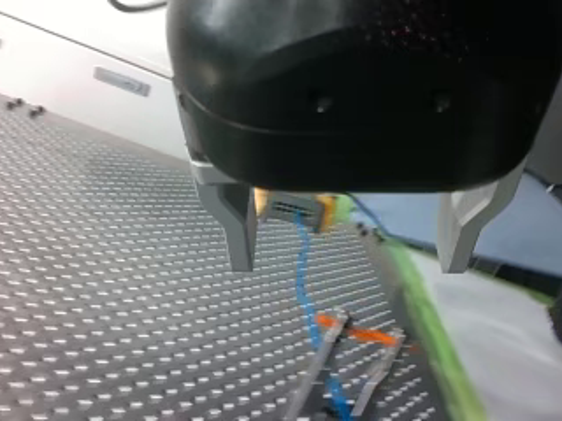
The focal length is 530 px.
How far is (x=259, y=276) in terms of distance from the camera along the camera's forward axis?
1.852 ft

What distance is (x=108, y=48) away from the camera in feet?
3.887

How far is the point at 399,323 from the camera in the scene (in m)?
0.585

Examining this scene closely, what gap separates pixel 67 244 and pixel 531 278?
790 millimetres

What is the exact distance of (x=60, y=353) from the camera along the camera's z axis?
359mm

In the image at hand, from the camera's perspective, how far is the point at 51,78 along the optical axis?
3.957 ft

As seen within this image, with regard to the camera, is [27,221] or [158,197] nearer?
[27,221]

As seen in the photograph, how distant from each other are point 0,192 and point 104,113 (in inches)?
29.39

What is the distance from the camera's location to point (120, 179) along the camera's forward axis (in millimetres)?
663

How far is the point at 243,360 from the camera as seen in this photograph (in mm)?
421

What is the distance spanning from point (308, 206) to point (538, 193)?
40.45 inches

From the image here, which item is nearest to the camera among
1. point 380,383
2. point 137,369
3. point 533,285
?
point 380,383

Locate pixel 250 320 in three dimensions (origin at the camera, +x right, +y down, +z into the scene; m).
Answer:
(-0.028, 0.099, 0.478)

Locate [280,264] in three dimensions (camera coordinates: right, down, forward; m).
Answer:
(-0.001, 0.062, 0.611)

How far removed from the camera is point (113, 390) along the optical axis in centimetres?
34.5

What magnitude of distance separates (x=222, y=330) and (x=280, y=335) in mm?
54

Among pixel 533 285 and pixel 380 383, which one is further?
pixel 533 285

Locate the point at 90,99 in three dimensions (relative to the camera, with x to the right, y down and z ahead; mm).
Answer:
(-421, -247, 1222)

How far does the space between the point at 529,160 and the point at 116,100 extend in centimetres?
100.0

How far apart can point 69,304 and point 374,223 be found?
1.908 ft

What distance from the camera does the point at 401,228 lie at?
0.904 m

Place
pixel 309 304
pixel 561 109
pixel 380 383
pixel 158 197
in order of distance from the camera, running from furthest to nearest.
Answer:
pixel 561 109, pixel 158 197, pixel 309 304, pixel 380 383

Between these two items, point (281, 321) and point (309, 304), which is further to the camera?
point (309, 304)
